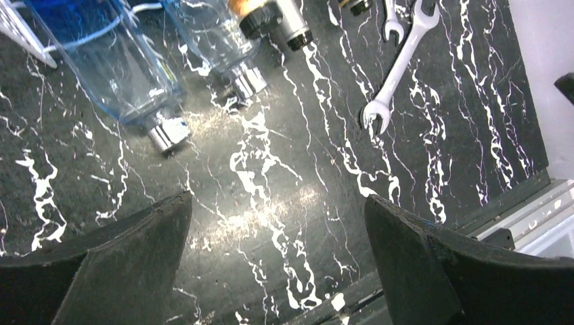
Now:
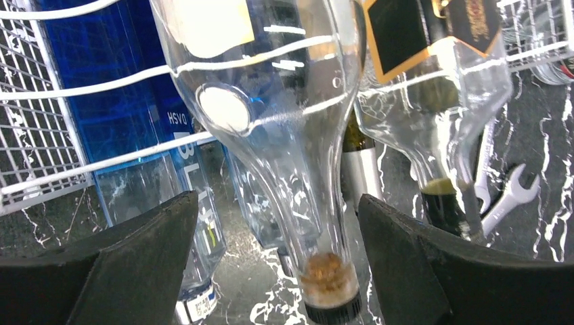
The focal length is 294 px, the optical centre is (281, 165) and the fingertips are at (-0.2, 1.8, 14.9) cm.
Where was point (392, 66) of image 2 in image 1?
out of view
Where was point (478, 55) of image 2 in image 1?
out of view
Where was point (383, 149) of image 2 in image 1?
[301, 2]
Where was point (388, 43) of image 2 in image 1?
out of view
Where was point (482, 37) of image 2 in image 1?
out of view
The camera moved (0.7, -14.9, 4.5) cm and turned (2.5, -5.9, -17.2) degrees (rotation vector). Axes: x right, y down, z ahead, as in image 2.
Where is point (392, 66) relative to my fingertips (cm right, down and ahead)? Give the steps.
In image 1: out of view, so can't triangulate
Depth by eye ≈ 14.3 cm
Right of the camera = (x − centre x) × depth ÷ focal length = (392 − 281) × 14.3 ÷ 294 = 5.4 cm
Down from the camera = (y − centre y) × depth ÷ focal length = (66 − 165) × 14.3 ÷ 294 = -4.8 cm
From the fingertips = (right, down, depth) − fingertips = (5.4, -4.8, 14.3) − (-0.2, 1.8, 14.9) = (5.6, -6.6, -0.6) cm
Between the fingers? no
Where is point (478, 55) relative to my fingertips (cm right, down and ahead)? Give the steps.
In image 1: out of view, so can't triangulate
Depth by eye ≈ 13.5 cm
Right of the camera ≈ 9.2 cm
Down from the camera ≈ -5.1 cm
From the fingertips = (right, down, depth) − fingertips = (9.2, -5.1, 13.5) − (-0.2, 1.8, 14.9) = (9.4, -6.9, -1.4) cm
Between the fingers? no
